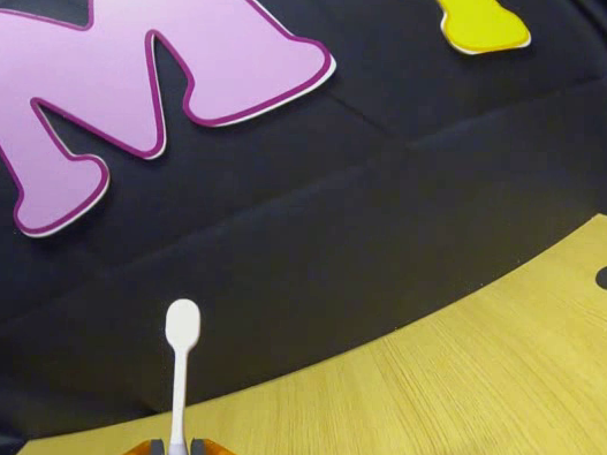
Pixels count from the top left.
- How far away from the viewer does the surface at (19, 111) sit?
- 265 mm
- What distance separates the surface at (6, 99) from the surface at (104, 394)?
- 432 mm
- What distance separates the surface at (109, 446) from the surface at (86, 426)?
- 71 mm
